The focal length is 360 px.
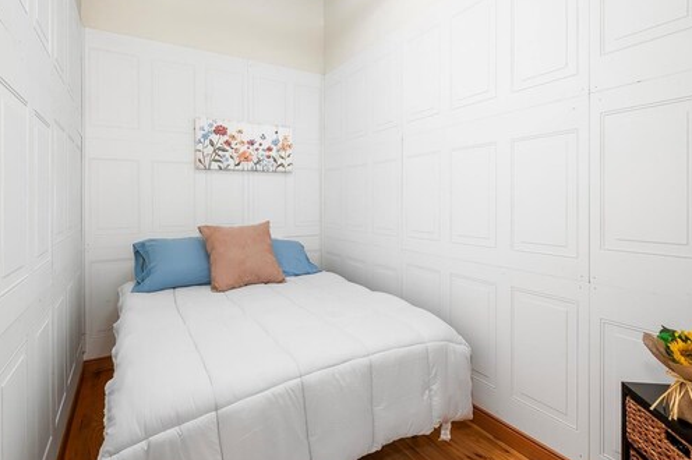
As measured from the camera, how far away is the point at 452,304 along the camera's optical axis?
216 cm

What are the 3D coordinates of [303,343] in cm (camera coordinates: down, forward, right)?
(47, 152, -18)

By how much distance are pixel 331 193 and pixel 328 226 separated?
0.32 meters

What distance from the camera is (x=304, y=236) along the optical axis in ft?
11.3

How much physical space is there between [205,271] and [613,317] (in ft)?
7.49

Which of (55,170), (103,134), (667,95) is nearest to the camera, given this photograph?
(667,95)

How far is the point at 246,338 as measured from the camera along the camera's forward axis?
1568mm

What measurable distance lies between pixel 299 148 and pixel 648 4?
260 centimetres

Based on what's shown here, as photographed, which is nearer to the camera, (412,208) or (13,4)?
(13,4)

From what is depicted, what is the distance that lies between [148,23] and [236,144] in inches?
44.0

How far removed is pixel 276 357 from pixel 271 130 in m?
2.33

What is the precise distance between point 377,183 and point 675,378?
6.56 ft

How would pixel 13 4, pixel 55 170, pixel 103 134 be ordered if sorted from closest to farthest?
1. pixel 13 4
2. pixel 55 170
3. pixel 103 134

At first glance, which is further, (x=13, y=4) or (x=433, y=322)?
(x=433, y=322)

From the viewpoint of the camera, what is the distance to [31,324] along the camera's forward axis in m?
1.27

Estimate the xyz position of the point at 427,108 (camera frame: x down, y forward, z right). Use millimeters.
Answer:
(-787, 2272, 521)

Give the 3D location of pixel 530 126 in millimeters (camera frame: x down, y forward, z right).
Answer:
(-500, 1707, 882)

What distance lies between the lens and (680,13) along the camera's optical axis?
1.23 meters

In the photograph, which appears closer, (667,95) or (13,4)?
(13,4)

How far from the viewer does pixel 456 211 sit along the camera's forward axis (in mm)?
2111

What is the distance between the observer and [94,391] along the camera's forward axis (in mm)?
2379

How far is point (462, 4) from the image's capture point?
199 centimetres

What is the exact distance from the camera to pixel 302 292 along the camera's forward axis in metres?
2.32
